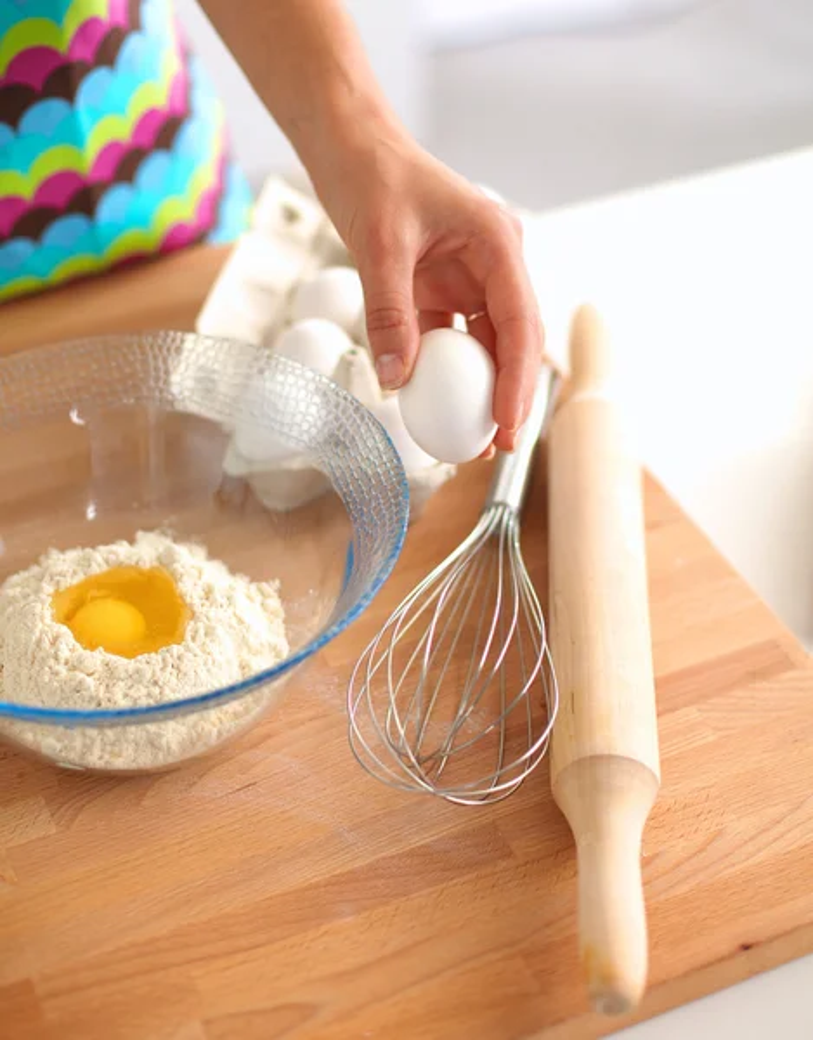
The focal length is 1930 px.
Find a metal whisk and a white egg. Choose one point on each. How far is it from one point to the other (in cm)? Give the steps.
Metal whisk: pixel (463, 659), depth ≈ 92.0 cm
White egg: pixel (451, 397), depth ≈ 86.5 cm
Offset across the image ≈ 12.2 cm
Depth offset = 92.0 − 86.5 = 5.5 cm
Distance = √(offset across the image² + depth offset²) = √(12.2² + 5.5²) = 13.4 cm
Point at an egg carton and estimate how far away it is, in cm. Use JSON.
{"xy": [300, 326], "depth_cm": 98.5}
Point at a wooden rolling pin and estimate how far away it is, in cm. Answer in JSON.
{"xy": [602, 666], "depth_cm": 85.3}
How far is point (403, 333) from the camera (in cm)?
87.1
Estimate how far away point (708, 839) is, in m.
0.85
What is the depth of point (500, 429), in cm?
88.9
